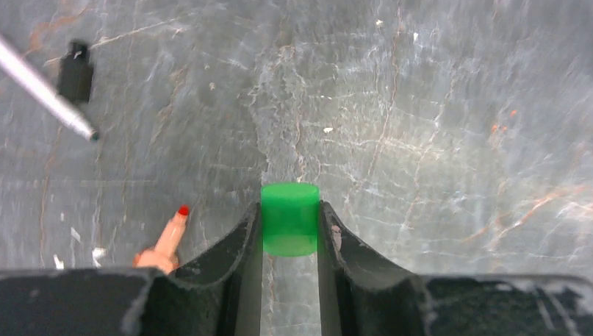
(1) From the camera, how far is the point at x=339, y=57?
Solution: 7.7 inches
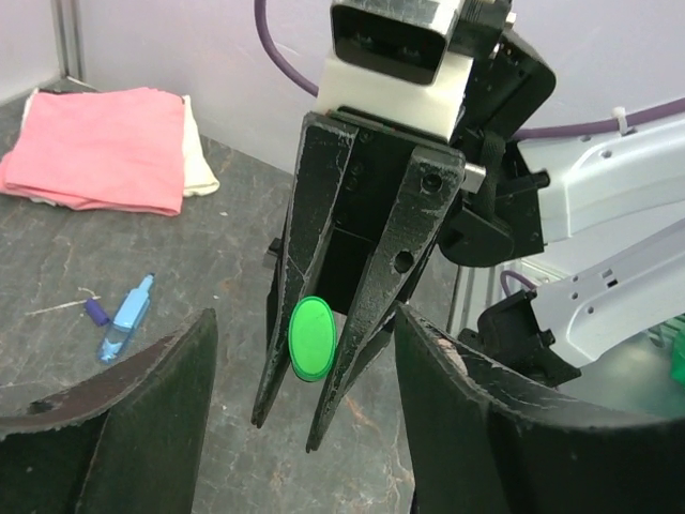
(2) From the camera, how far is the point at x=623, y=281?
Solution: 14.8 inches
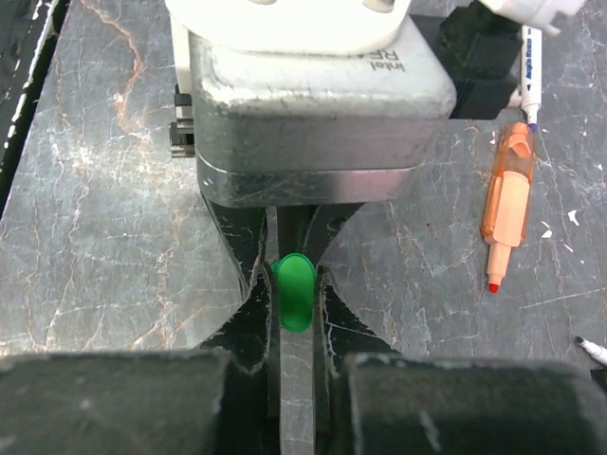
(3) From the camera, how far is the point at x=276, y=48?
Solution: 2.3 inches
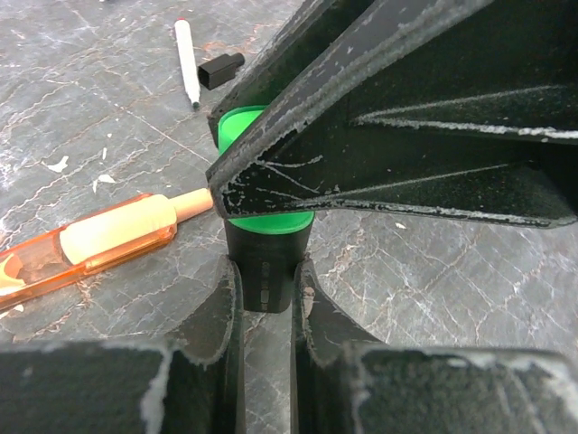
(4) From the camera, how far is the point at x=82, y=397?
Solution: 1.2 inches
